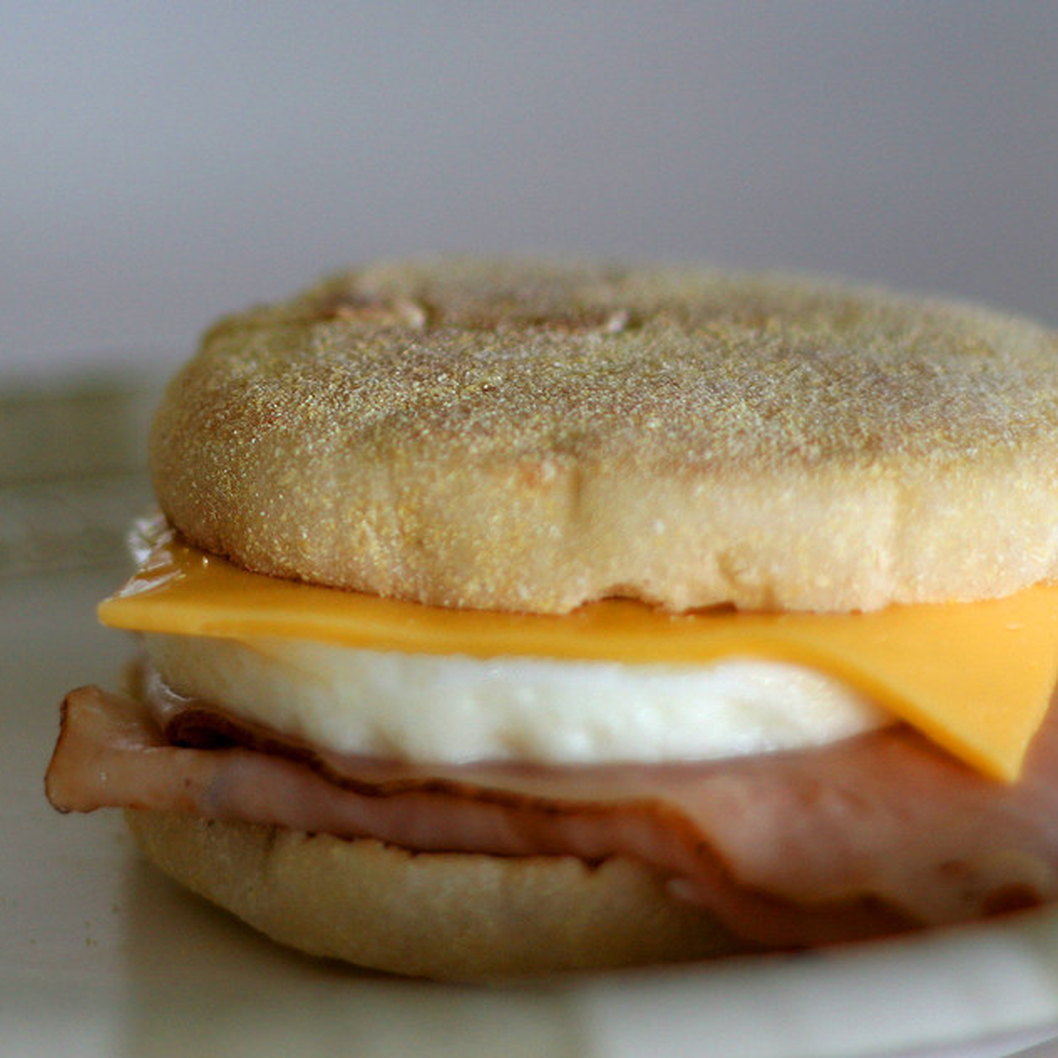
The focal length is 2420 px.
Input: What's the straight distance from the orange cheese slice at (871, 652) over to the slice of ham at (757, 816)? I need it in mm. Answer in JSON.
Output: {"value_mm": 18}
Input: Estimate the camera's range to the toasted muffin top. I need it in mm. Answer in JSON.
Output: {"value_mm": 219}
